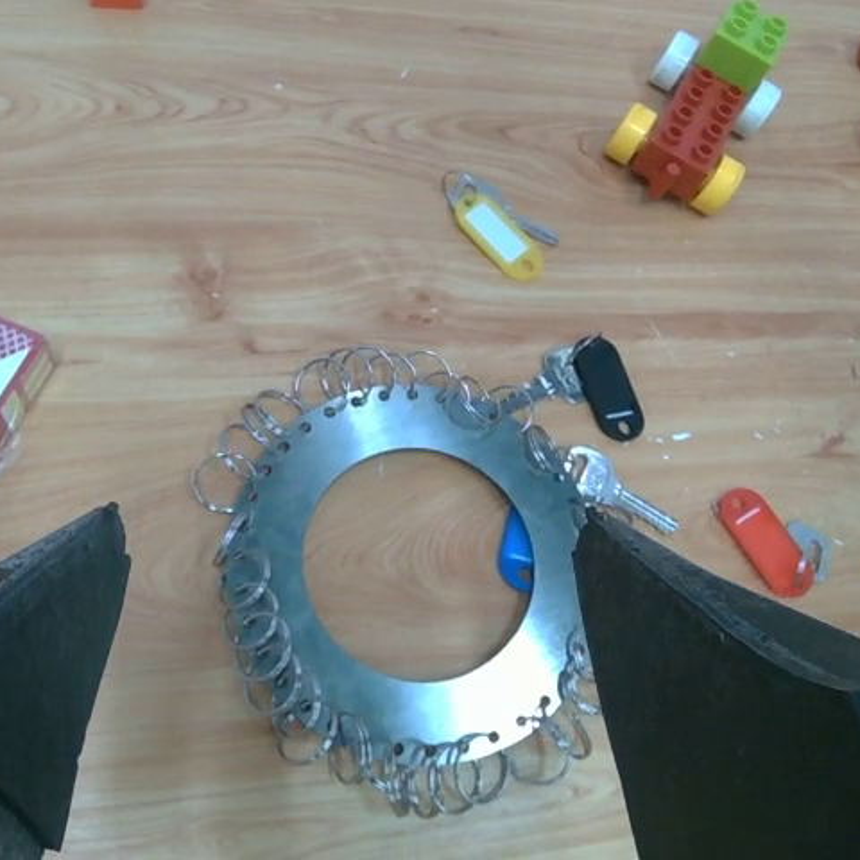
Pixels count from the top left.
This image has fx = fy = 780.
[request] If the photo is flipped horizontally, on which side of the red block at (678, 156) would the tiny blue-headed key at (515, 554) appear: right or left?
A. right
B. left
[reply] A. right
[request] After turning the picture upside down, would the red block at (678, 156) end up nearer the bottom edge than the tiny blue-headed key at (515, 554)?
A. yes
B. no
[reply] A. yes
[request] If you rotated the image a full 360 degrees, which side of the red block at (678, 156) would the tiny blue-headed key at (515, 554) be on, left or right?
A. left
B. right
[reply] A. left
